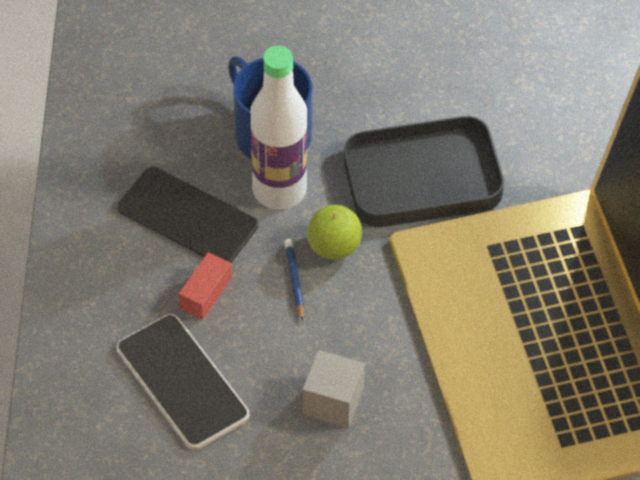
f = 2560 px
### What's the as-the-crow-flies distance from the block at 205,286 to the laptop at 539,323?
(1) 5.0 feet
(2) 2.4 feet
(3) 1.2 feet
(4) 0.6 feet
(3) 1.2 feet

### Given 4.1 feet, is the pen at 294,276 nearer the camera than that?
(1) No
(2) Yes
(1) No

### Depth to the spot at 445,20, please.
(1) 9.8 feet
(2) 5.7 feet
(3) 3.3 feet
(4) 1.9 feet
(1) 9.8 feet

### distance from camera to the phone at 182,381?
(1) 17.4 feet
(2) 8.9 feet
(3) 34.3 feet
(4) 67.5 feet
(2) 8.9 feet

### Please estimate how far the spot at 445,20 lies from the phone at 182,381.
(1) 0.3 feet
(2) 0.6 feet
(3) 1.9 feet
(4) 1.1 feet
(3) 1.9 feet

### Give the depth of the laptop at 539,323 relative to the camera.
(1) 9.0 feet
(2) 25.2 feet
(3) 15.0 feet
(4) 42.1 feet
(1) 9.0 feet

